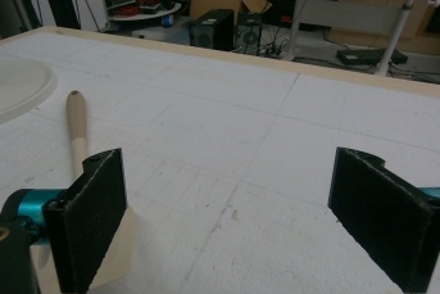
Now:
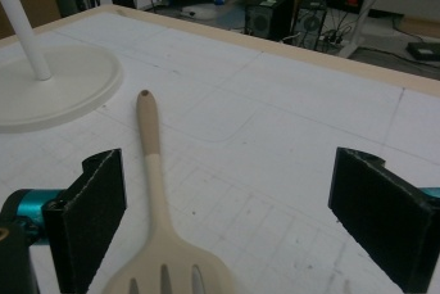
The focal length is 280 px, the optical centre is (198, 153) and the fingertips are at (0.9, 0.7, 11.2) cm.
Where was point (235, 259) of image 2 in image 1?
[146, 208]
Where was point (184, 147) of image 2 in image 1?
[108, 132]
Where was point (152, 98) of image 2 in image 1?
[81, 96]
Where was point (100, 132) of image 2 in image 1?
[32, 129]
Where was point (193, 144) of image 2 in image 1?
[117, 130]
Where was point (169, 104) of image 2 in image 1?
[99, 101]
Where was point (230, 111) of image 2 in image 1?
[152, 102]
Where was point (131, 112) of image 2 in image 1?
[62, 110]
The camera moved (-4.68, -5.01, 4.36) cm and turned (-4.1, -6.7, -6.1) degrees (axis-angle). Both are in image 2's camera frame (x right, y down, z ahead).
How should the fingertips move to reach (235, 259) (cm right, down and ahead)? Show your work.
Same point in image 1: (146, 208)
Lens distortion: small
With the camera's turn undone = (146, 208) rotated by (4.1, 6.7, 6.1) degrees = (175, 183)
Disparity in y = 183 - 259 = -76 px
Pixels from centre = 183 - 153 = 30 px
Depth = (focal length * move down - pixels from centre * move ahead) / disparity = (280 * (-5.01) - 30 * 4.36) / (-76) = (-1402.8 - 130.8) / (-76) = -1533.6 / (-76) = 20.2 cm
Right of the camera = (x - centre x) * depth / focal length = (235 - 198) * 20.2 / 280 = 2.7 cm
Down from the camera = (y - centre y) * depth / focal length = (259 - 153) * 20.2 / 280 = 7.6 cm
From the fingertips = (right, down, depth) - fingertips = (2.7, 7.6, 20.2) - (0.9, 0.7, 11.2) = (1.8, 6.9, 9.0) cm
Would closing now pinch that exact spot? no
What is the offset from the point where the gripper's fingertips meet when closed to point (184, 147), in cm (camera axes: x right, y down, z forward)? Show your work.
Same point in image 1: (108, 132)
Lens distortion: small
With the camera's turn undone = (108, 132) rotated by (4.1, 6.7, 6.1) degrees = (146, 105)
Disparity in y = 105 - 147 = -42 px
Pixels from centre = 105 - 153 = -48 px
Depth = (focal length * move down - pixels from centre * move ahead) / disparity = (280 * (-5.01) - (-48) * 4.36) / (-42) = (-1402.8 - (-209.28)) / (-42) = -1193.52 / (-42) = 28.4 cm
Right of the camera = (x - centre x) * depth / focal length = (184 - 198) * 28.4 / 280 = -1.4 cm
Down from the camera = (y - centre y) * depth / focal length = (147 - 153) * 28.4 / 280 = -0.6 cm
From the fingertips = (right, down, depth) - fingertips = (-1.4, -0.6, 28.4) - (0.9, 0.7, 11.2) = (-2.3, -1.3, 17.2) cm
Would closing now pinch that exact spot? no
